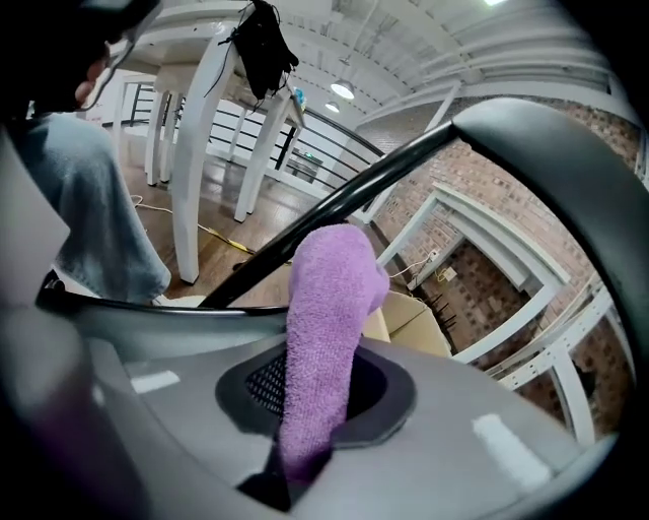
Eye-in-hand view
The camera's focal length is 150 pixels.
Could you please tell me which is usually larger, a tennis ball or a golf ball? A tennis ball
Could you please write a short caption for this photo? A fuzzy purple item stands upright in front of the camera in a room with white furniture and a brick wall.
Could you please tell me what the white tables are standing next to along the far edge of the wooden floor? A dark railing
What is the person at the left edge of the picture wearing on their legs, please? Blue jeans
What is the depth value of the surface at (185,262)? 38.8 cm
